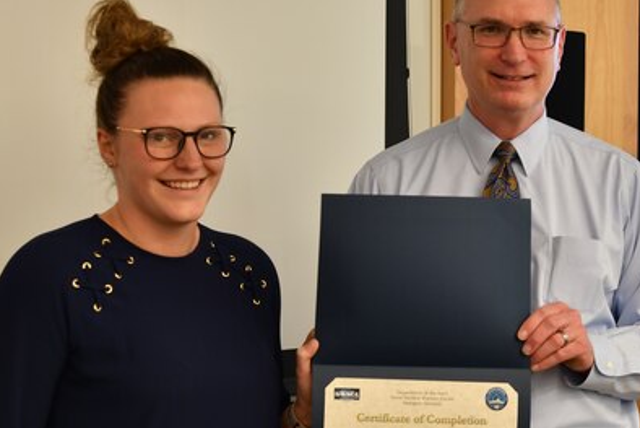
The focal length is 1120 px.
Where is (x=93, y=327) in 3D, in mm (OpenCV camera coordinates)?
(-327, 165, 1645)

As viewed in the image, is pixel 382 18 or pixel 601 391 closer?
pixel 601 391

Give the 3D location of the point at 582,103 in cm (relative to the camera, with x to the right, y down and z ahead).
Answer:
(83, -35, 354)

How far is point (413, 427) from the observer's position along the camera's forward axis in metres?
1.81

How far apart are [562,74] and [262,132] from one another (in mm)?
1150

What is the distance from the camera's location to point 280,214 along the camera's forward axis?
9.53 feet

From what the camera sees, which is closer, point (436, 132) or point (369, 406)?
point (369, 406)

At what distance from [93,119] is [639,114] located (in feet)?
6.65

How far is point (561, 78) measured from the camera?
11.6 feet

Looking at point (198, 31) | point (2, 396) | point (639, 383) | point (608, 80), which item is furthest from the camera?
point (608, 80)

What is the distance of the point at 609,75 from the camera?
3673mm

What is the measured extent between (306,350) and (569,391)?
527 mm

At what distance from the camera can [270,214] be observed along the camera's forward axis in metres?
2.89

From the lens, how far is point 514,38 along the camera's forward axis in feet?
6.72

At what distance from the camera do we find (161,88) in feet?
5.81

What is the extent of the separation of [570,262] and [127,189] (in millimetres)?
831

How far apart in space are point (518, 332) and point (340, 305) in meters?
0.30

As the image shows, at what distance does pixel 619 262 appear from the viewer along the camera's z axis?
214cm

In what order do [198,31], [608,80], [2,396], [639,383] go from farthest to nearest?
[608,80] → [198,31] → [639,383] → [2,396]

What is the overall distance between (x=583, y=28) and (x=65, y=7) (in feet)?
5.89

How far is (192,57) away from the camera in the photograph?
184 cm

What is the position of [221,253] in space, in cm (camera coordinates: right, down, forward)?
(-16, 6, 186)
